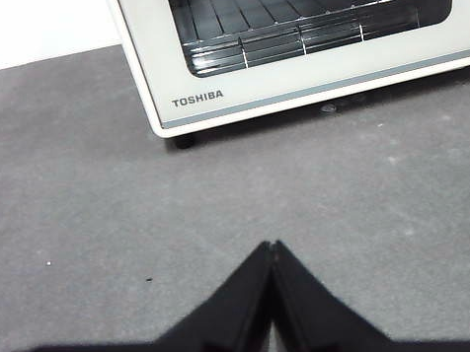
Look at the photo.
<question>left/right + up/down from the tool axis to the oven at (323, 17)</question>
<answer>Jog 1.6 inches to the right and 2.2 inches up.</answer>
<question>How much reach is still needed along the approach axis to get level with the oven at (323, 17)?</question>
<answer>Still 10.4 inches.</answer>
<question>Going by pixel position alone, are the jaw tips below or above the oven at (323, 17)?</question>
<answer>In the picture, the jaw tips are below the oven at (323, 17).</answer>
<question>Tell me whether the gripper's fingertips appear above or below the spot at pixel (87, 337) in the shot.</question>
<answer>The gripper's fingertips appear above the spot at pixel (87, 337) in the shot.</answer>
